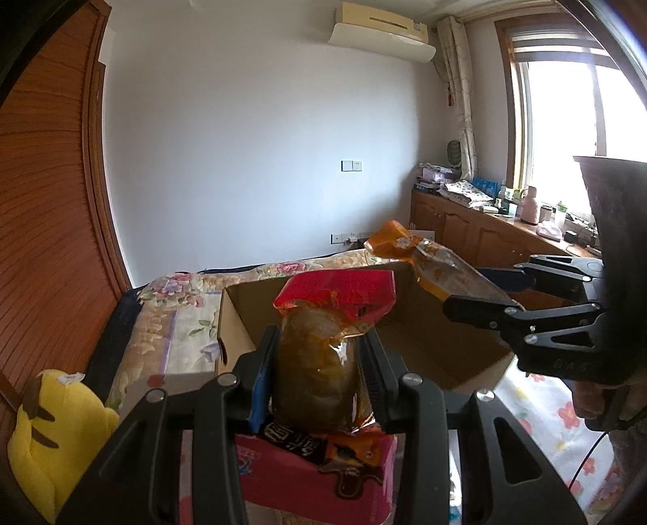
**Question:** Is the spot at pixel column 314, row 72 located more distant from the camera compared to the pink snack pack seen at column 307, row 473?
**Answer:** Yep.

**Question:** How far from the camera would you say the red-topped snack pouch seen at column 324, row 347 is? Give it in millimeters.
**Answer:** 93mm.

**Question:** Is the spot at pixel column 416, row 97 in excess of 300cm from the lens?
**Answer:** Nope.

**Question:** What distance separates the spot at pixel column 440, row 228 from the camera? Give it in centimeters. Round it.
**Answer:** 175cm.

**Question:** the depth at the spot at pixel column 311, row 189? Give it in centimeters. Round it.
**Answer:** 179cm.

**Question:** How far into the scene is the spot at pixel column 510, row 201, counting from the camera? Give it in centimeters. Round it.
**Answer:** 131cm.

